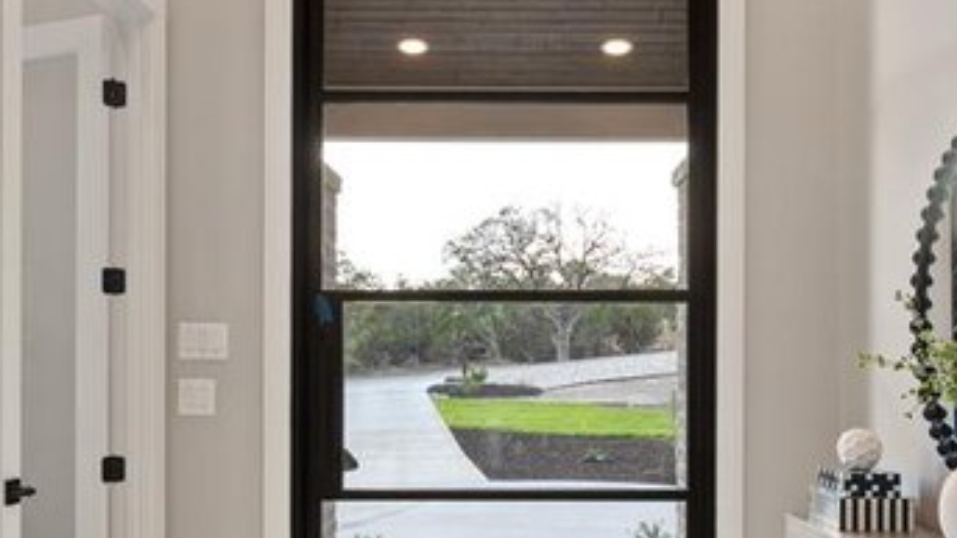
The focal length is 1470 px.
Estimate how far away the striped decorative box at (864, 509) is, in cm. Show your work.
Opposite edges: (825, 515), (912, 510)
Physical size ≈ 20.2 cm
Size in the image = √((912 − 825)² + (515 − 510)²) = 87 px
Depth = focal length × physical size ÷ size in the image = 1470 × 20.2 ÷ 87 = 341.3 cm
